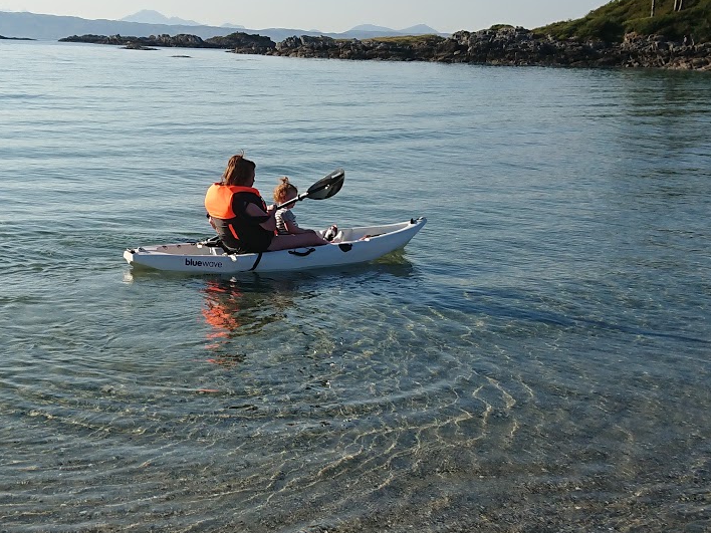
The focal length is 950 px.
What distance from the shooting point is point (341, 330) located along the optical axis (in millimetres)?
15259

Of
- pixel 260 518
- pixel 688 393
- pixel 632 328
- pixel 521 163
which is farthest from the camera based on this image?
pixel 521 163

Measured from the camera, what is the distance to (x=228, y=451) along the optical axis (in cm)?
1016

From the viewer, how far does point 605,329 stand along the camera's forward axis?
51.5ft

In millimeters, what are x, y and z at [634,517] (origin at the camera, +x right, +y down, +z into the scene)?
(2593, 2380, 9245)

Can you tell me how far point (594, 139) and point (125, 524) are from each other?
3937 centimetres

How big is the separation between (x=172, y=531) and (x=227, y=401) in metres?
3.52

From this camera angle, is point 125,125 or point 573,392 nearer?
point 573,392

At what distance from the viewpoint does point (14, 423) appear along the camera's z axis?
10.6 metres

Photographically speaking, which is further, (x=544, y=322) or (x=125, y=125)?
(x=125, y=125)

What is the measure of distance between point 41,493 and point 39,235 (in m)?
12.9

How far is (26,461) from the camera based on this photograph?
957 centimetres

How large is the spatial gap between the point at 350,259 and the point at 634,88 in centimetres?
6208

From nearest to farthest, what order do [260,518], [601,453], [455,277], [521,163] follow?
[260,518] → [601,453] → [455,277] → [521,163]

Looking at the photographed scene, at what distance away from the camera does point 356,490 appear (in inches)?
370

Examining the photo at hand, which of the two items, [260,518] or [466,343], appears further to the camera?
[466,343]

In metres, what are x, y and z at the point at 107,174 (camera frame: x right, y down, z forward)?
(-8.12, -3.02, 30.38)

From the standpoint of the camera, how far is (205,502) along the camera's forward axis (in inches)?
350

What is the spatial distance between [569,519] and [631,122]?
45.2m

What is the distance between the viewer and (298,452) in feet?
33.6

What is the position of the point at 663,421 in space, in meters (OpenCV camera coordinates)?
(3.63, 1.87, 11.81)

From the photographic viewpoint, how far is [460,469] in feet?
33.0

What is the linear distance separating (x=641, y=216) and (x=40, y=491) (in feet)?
67.6
